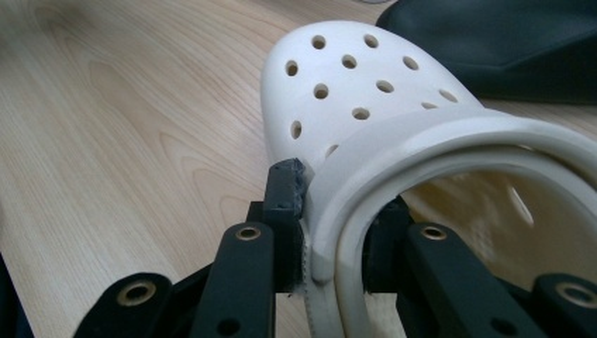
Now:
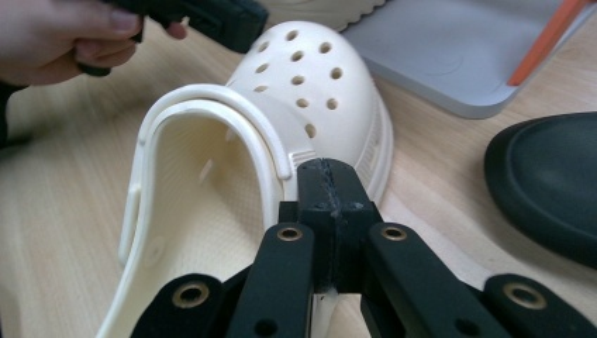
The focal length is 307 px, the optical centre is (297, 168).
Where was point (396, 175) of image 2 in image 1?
hidden
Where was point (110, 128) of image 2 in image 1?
[63, 49]
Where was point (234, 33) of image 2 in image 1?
moved
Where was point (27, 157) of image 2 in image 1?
out of view
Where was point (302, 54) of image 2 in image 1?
moved
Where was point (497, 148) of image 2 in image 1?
[386, 12]
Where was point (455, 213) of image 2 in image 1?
hidden
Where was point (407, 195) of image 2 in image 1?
hidden
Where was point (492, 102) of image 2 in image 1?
out of view
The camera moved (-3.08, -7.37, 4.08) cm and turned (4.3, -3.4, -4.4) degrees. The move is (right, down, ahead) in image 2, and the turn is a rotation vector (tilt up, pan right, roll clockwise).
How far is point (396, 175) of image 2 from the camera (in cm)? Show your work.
Match in image 1: hidden, so can't triangulate
Depth ≈ 19.4 cm
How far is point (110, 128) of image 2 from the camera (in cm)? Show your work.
Match in image 1: (63, 49)
Lens distortion: small
Without the rotation = (63, 49) rotated by (-4.3, 3.4, 4.4) degrees = (104, 63)
Parallax in y = 63 - 128 = -65 px
Pixels from centre = 63 - 168 = -105 px
Depth = (focal length · move down - pixels from centre · move ahead) / parallax = (307 · (-7.37) - (-105) · 4.08) / (-65) = (-2262.59 - (-428.4)) / (-65) = -1834.19 / (-65) = 28.2 cm
